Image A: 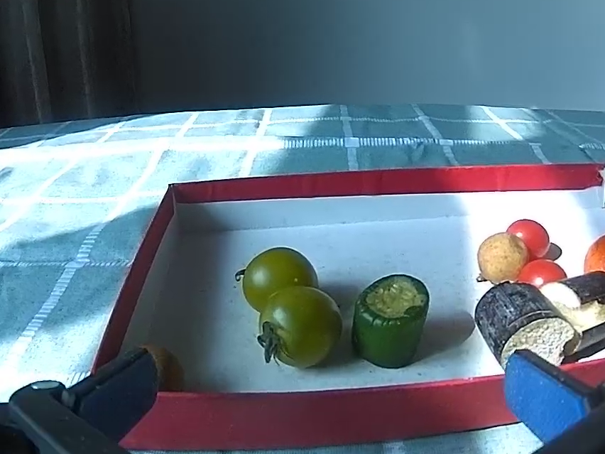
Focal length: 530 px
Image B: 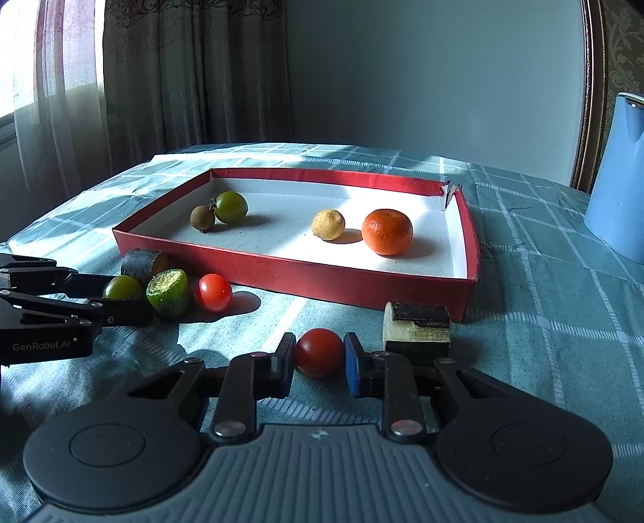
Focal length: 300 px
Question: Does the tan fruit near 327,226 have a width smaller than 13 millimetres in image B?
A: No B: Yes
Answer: A

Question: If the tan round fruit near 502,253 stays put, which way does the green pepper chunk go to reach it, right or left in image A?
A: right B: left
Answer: A

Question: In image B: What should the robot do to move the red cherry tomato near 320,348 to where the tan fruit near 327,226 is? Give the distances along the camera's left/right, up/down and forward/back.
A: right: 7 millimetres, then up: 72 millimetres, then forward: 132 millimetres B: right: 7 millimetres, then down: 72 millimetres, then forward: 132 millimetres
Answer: A

